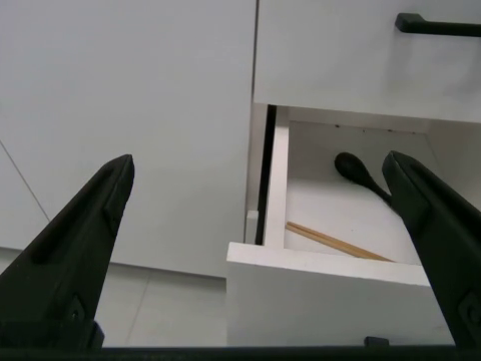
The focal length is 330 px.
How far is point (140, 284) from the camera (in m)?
0.74
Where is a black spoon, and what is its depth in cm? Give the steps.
Position in the image: (365, 175)
Edge pixels: (338, 154), (387, 204)
Size in the image = √((387 − 338)² + (204 − 154)²) = 70 px
Real size ≈ 11.5 cm
Distance = focal length × real size ÷ size in the image = 330 × 11.5 ÷ 70 = 54.2 cm
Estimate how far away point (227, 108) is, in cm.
41.6
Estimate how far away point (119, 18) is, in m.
0.35
